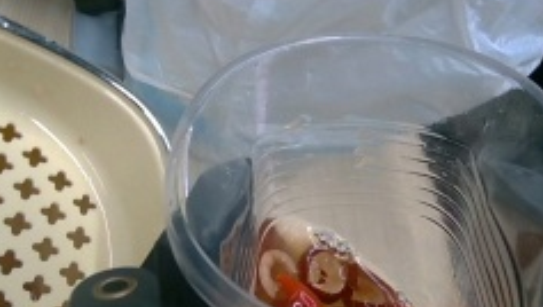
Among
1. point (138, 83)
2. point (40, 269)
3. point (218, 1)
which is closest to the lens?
point (40, 269)

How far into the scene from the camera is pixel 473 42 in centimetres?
24.1

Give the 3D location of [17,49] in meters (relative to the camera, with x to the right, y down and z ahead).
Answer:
(-0.079, -0.033, 0.166)

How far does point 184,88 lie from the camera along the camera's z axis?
0.968ft

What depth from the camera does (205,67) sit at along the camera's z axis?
280 millimetres

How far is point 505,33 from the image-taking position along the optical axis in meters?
0.248

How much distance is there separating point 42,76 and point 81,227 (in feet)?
0.170

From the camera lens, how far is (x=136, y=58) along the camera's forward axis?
0.305 metres

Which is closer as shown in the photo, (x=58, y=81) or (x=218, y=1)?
(x=58, y=81)

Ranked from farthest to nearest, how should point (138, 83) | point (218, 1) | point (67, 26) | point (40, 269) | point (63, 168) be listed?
point (67, 26) → point (138, 83) → point (218, 1) → point (63, 168) → point (40, 269)

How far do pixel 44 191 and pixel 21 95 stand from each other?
3.3cm

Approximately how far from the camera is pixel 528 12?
24.5 centimetres

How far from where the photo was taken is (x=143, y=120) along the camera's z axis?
181mm

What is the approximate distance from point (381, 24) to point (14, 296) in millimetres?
185

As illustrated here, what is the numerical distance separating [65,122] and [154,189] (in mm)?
40

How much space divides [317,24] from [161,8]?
0.091m

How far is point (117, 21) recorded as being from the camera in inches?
14.21

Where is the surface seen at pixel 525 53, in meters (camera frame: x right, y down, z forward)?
(0.140, -0.055, 0.261)

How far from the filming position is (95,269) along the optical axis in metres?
0.169

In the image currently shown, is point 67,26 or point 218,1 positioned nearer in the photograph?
point 218,1

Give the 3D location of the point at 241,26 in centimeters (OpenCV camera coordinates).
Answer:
(-1.4, -6.3, 25.3)

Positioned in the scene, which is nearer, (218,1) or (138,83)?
(218,1)
